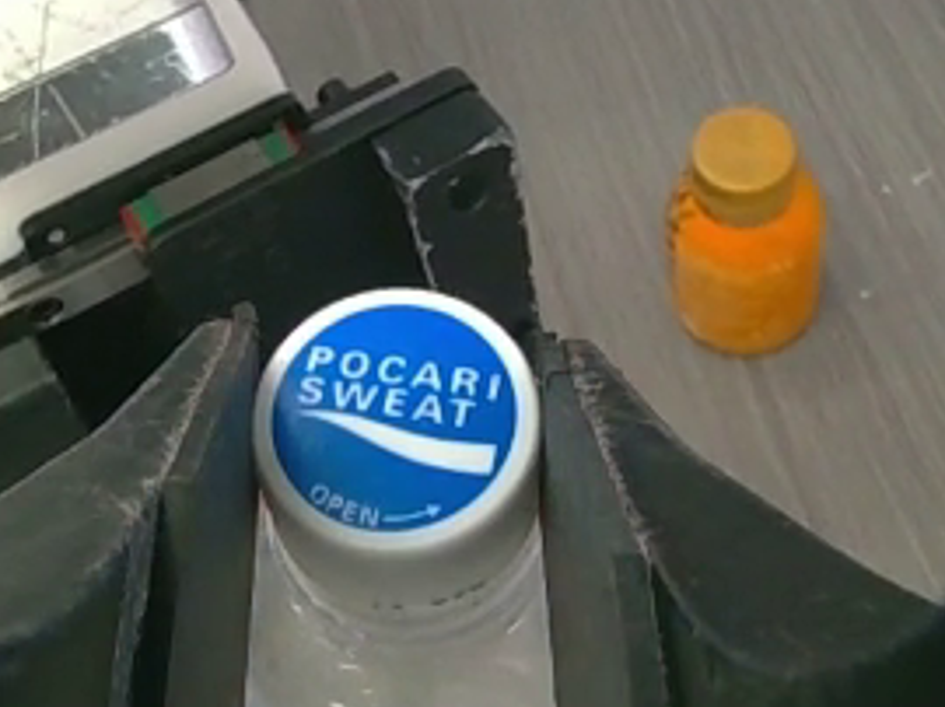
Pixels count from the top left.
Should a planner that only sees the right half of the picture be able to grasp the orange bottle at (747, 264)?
yes
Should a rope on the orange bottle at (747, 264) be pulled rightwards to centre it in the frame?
no
